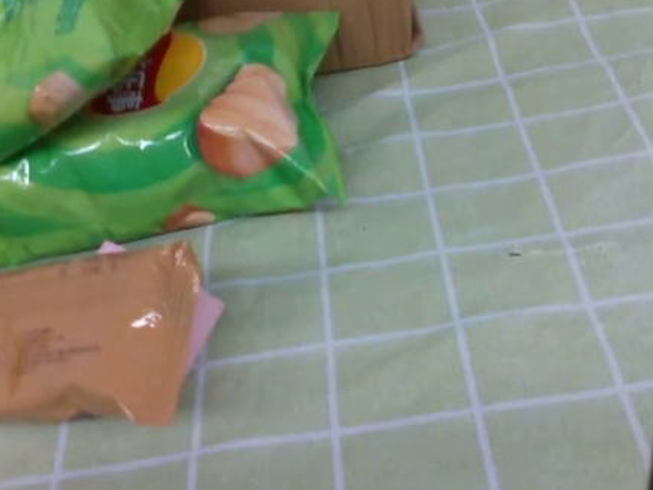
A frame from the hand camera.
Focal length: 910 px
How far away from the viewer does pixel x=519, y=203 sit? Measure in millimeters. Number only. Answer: 387
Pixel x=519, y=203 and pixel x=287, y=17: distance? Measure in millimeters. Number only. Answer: 143
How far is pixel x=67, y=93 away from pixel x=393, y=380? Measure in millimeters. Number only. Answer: 156
